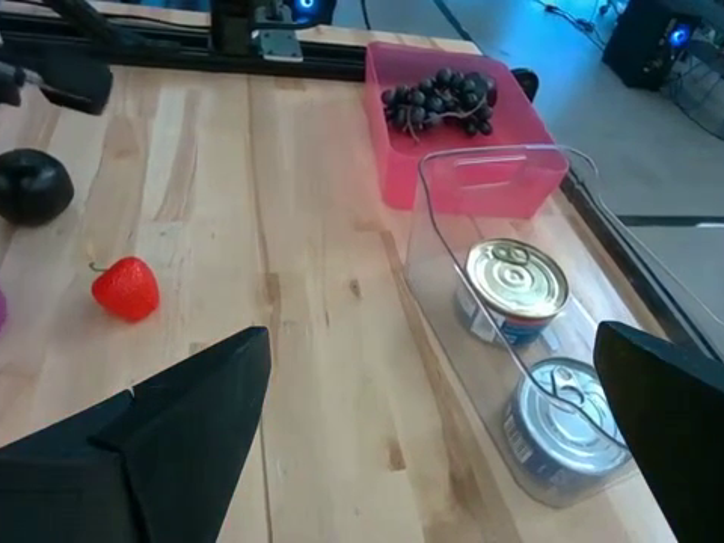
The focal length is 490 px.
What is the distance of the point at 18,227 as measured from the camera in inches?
15.82

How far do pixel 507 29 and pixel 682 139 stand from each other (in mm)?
1519

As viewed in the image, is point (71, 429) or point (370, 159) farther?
point (370, 159)

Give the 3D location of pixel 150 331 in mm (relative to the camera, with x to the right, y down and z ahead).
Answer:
(-148, 42, 356)

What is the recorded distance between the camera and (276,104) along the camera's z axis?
0.59 meters

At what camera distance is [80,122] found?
51.0cm

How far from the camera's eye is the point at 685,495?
0.250ft

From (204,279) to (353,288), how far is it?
11.8 cm

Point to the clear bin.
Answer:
[448,178]

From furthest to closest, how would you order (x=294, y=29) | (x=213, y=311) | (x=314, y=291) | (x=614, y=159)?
(x=614, y=159) > (x=294, y=29) > (x=314, y=291) > (x=213, y=311)

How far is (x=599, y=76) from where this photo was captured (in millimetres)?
3171

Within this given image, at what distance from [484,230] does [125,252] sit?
0.33m

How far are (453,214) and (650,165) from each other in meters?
2.44

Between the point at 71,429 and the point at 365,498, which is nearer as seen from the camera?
the point at 71,429

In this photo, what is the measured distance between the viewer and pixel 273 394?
33.5 centimetres

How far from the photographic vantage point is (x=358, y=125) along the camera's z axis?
0.59 metres

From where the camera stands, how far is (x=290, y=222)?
45.5 cm

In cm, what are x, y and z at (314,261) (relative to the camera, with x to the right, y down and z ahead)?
(-4.0, -0.8, 42.5)
